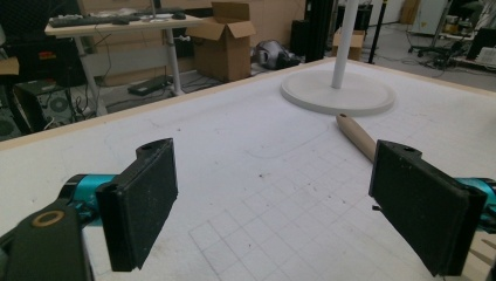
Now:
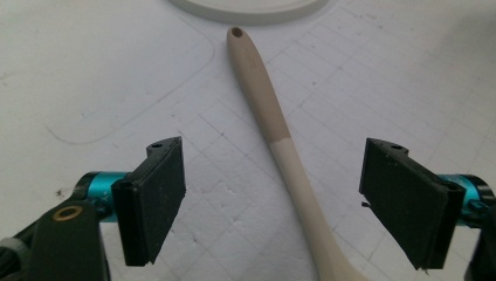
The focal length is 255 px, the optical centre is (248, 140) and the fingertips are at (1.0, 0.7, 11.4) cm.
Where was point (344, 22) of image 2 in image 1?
[406, 117]
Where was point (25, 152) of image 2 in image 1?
[237, 159]
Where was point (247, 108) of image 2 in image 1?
[357, 150]
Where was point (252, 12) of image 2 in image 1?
[346, 108]
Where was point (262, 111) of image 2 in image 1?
[369, 148]
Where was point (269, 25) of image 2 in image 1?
[357, 116]
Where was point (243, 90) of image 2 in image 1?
[353, 141]
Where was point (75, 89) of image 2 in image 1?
[255, 136]
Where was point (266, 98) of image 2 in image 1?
[370, 142]
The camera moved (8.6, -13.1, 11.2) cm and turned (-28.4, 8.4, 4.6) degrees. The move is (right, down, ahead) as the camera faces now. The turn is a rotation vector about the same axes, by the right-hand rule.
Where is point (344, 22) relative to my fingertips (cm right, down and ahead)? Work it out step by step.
Match in image 1: (406, 117)
Lens distortion: small
With the camera's turn undone = (406, 117) rotated by (28.4, -8.4, -4.6) degrees = (375, -34)
Disparity in y = -34 − 22 = -56 px
Pixels from centre = -34 − 140 = -174 px
Depth = (focal length × move down − pixels from centre × move ahead) / disparity = (255 × (-13.1) − (-174) × 11.2) / (-56) = (-3340.5 − (-1948.8)) / (-56) = -1391.7 / (-56) = 24.9 cm
Right of the camera ≈ 9.5 cm
Down from the camera ≈ -11.5 cm
Offset = (right, down, depth) − fingertips = (9.5, -11.5, 24.9) − (1.0, 0.7, 11.4) = (8.5, -12.2, 13.5) cm
Between the fingers? no
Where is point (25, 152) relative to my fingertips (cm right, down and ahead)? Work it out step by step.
Match in image 1: (237, 159)
Lens distortion: small
With the camera's turn undone = (237, 159) rotated by (28.4, -8.4, -4.6) degrees = (192, 27)
Disparity in x = 192 − 25 = 167 px
Pixels from centre = 192 − 248 = -56 px
Depth = (focal length × move right − pixels from centre × move ahead) / disparity = (255 × 8.6 − (-56) × 11.2) / 167 = (2193 − (-627.2)) / 167 = 2820.2 / 167 = 16.9 cm
Right of the camera ≈ -15.0 cm
Down from the camera ≈ 0.8 cm
Offset = (right, down, depth) − fingertips = (-15.0, 0.8, 16.9) − (1.0, 0.7, 11.4) = (-16.0, 0.1, 5.5) cm
Between the fingers? no
